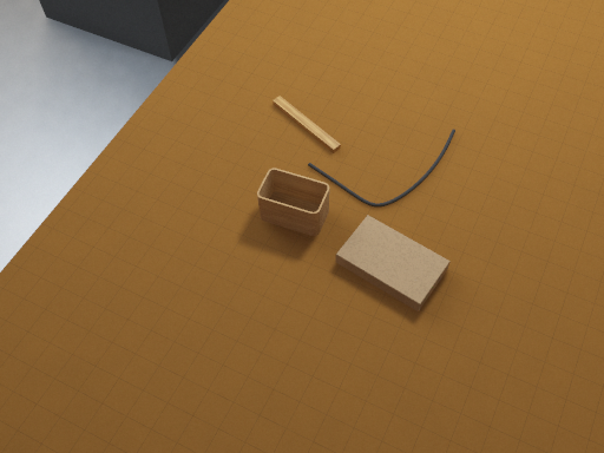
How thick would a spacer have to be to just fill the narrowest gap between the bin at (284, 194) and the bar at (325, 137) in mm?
105
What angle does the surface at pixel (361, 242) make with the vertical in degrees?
90
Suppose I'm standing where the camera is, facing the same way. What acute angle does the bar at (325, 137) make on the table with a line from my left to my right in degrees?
48
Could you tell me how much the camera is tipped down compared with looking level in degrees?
57
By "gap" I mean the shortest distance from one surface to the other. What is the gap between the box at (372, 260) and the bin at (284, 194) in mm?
50
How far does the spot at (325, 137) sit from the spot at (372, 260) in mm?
257
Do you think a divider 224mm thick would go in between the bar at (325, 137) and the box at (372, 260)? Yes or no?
no
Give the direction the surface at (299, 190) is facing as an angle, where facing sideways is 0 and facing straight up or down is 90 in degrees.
0
